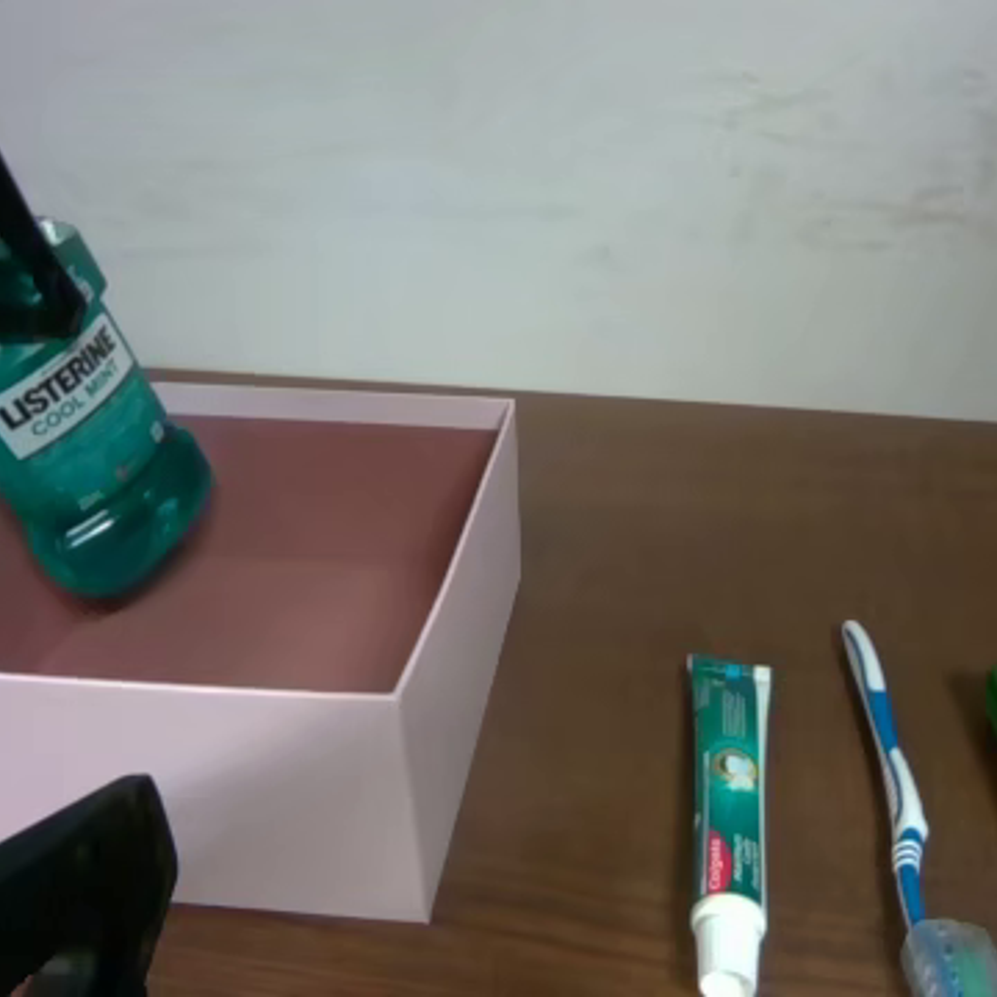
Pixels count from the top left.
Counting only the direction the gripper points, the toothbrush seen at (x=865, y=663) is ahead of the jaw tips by 24 centimeters.
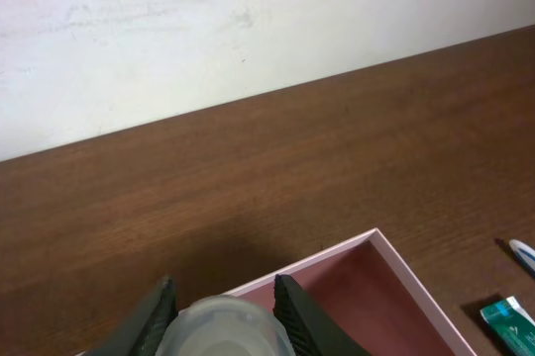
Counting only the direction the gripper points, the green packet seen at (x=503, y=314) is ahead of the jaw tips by 9 centimeters.
